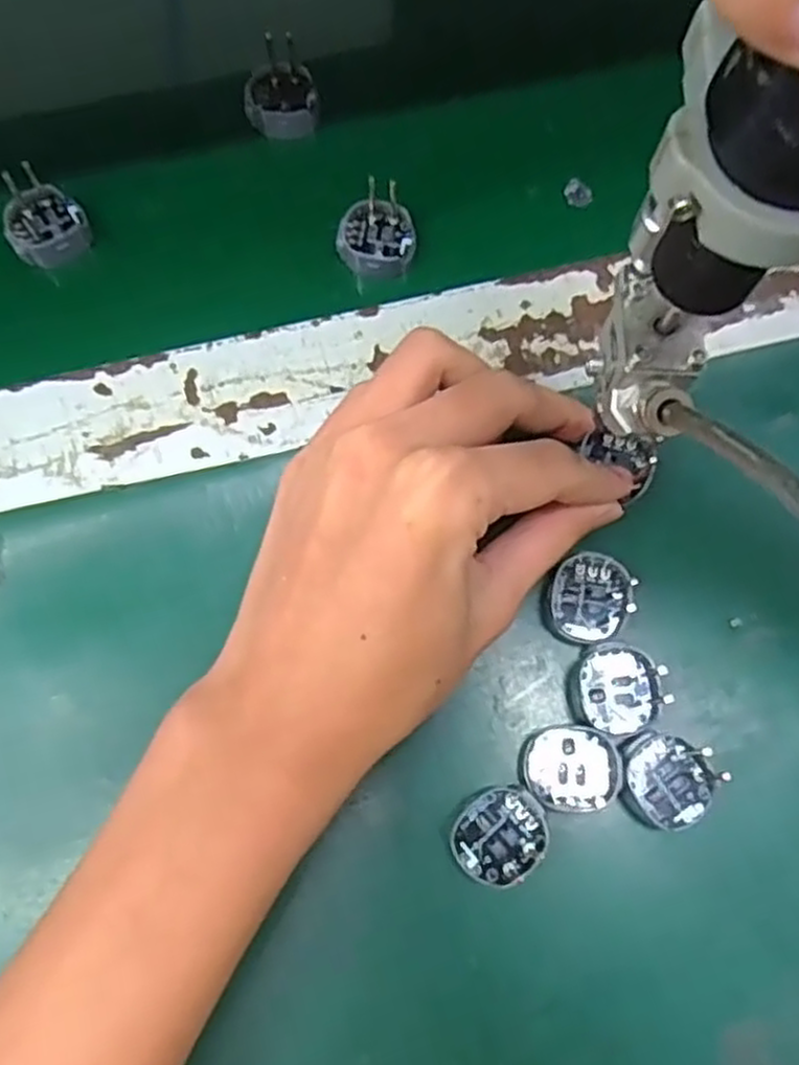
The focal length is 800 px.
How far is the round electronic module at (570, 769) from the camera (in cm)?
24.0
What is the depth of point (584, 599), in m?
0.252
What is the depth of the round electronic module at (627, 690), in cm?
24.8
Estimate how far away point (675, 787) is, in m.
0.237
